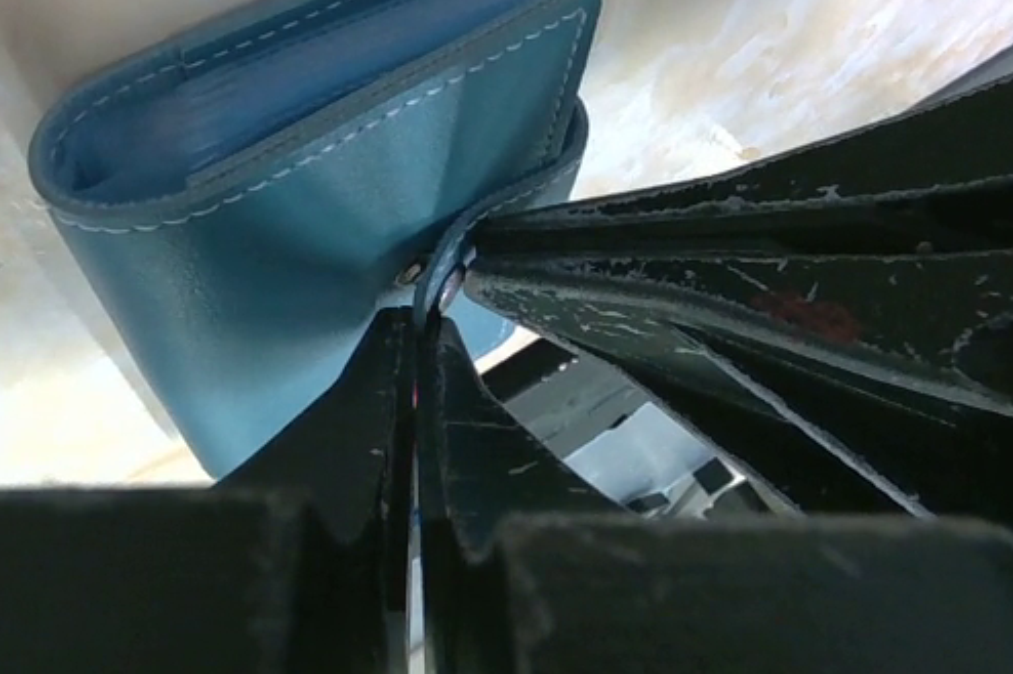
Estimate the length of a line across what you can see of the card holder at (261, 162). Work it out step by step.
Actual size: about 7.2 cm
Opposite edges: (105, 305), (596, 20)
Apparent size = sqrt((596 - 105)^2 + (305 - 20)^2) = 568 px
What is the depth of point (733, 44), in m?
0.187
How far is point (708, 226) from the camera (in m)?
0.116
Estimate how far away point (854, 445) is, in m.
0.116
